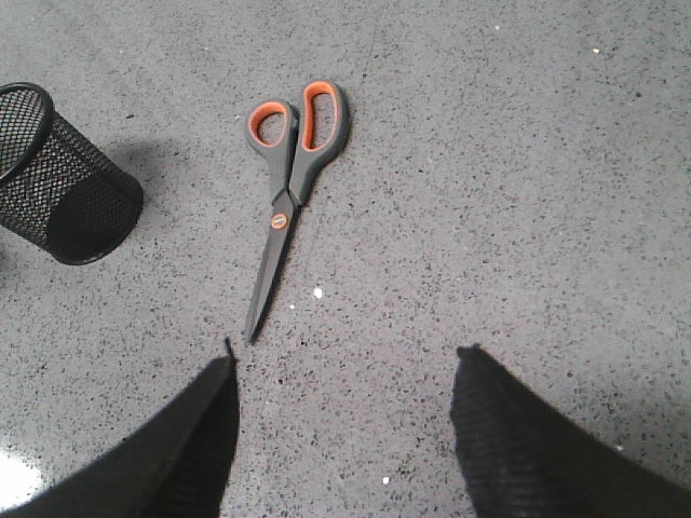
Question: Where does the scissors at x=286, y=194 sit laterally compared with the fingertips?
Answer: left by 3.9 cm

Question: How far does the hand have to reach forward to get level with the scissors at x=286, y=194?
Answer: roughly 24.3 cm

